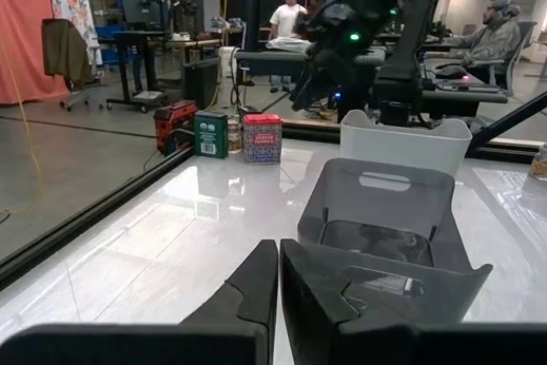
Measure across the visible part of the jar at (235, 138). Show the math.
Actual size ~ 6.4 cm
Edges: (235, 118), (235, 152)
Size in pixels = 152 - 118 = 34 px
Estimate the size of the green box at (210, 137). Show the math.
Actual size ~ 8.0 cm
Edges: (210, 113), (210, 156)
Size in pixels = 156 - 113 = 43 px
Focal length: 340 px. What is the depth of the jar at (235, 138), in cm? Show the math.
Distance from the camera = focal length * actual size / size in pixels = 340 * 6.4 / 34 = 64.0 cm
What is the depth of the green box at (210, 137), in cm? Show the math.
Distance from the camera = focal length * actual size / size in pixels = 340 * 8.0 / 43 = 63.3 cm
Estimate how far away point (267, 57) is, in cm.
102.4
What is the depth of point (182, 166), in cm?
61.1
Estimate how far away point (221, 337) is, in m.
0.035
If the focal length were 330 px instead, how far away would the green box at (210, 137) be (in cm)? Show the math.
Distance from the camera = focal length * actual size / size in pixels = 330 * 8.0 / 43 = 61.4 cm
